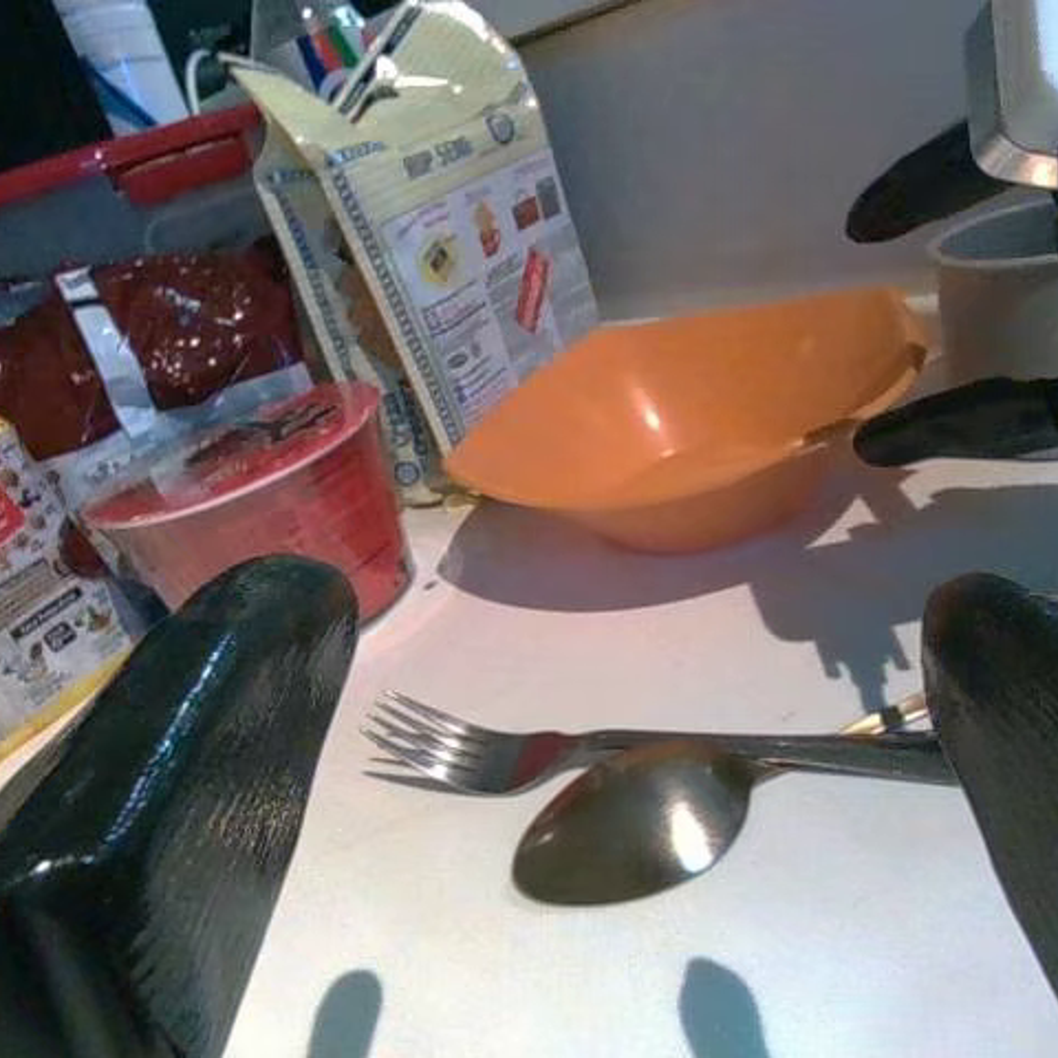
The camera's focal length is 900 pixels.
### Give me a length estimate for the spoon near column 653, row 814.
73 millimetres

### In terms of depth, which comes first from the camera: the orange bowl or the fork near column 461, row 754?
The fork

